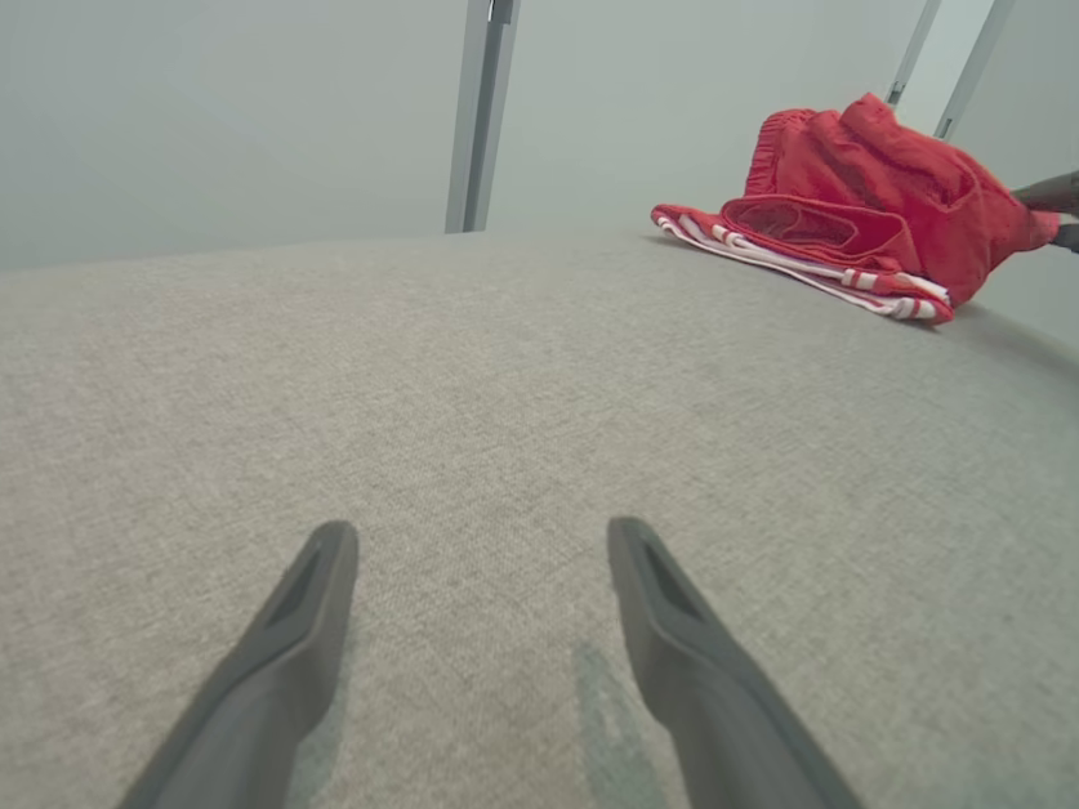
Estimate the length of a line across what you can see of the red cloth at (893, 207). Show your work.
Real size: about 16.3 cm
Endpoints: (758, 141), (1001, 260)
Size in pixels = sqrt((1001 - 758)^2 + (260 - 141)^2) = 271 px
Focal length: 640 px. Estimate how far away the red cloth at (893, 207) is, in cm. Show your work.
Depth = focal length * real size / size in pixels = 640 * 16.3 / 271 = 38.5 cm
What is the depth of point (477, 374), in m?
0.20
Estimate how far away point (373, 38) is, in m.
0.56
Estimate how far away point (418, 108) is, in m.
0.62
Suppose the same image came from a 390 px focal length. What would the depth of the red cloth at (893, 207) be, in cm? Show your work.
Depth = focal length * real size / size in pixels = 390 * 16.3 / 271 = 23.5 cm
